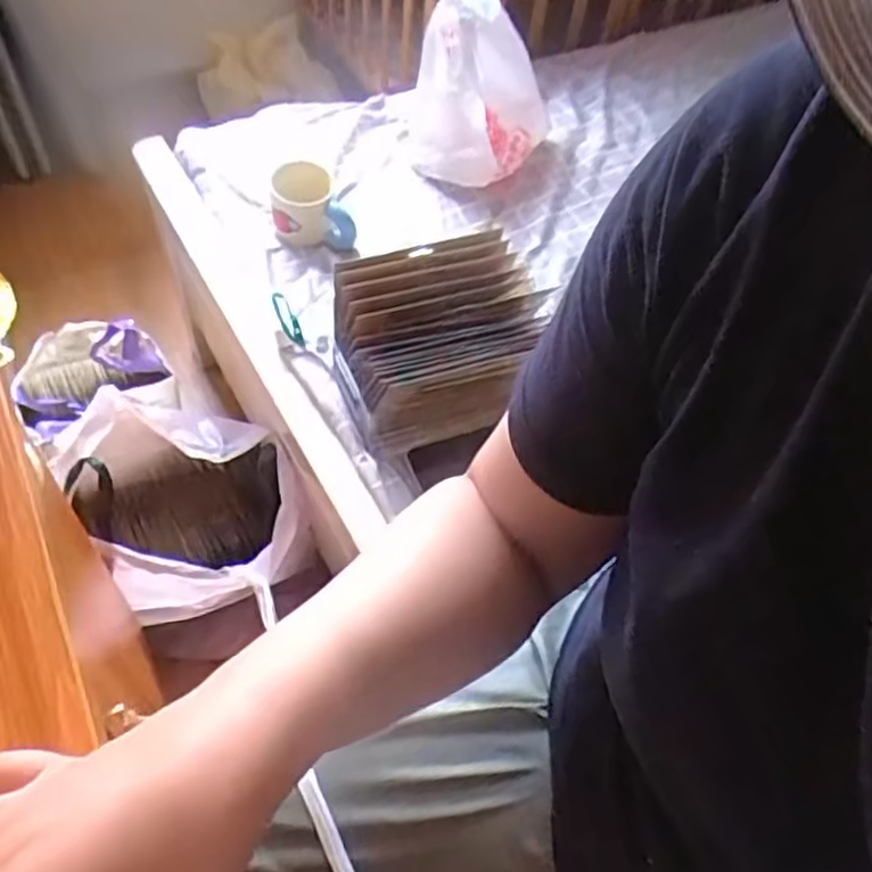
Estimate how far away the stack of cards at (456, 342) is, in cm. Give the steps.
Edge pixels: (444, 239), (443, 441)
Real size: about 21.1 cm
Size in pixels = sqrt((444 - 443)^2 + (441 - 239)^2) = 202 px
Focal length: about 770 px
Depth = focal length * real size / size in pixels = 770 * 21.1 / 202 = 80.4 cm
